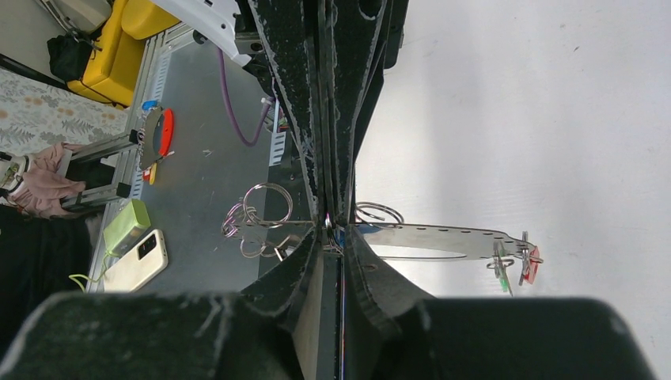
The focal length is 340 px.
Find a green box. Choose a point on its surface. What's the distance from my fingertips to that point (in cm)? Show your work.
Where the fingertips would meet: at (333, 234), depth ≈ 14.9 cm
Green box: at (122, 233), depth ≈ 64.3 cm
Ahead = object depth - fingertip depth = 64.3 - 14.9 = 49.4 cm
Right of the fingertips ≈ -40.4 cm
Down from the fingertips ≈ 6.0 cm
Straight-line distance = √(ahead² + right² + down²) = √(49.4² + (-40.4)² + 6.0²) = 64.1 cm
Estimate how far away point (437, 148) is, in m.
0.423
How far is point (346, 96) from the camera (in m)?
0.125
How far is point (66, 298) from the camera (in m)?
0.034
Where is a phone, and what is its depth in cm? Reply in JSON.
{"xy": [143, 261], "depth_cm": 61.4}
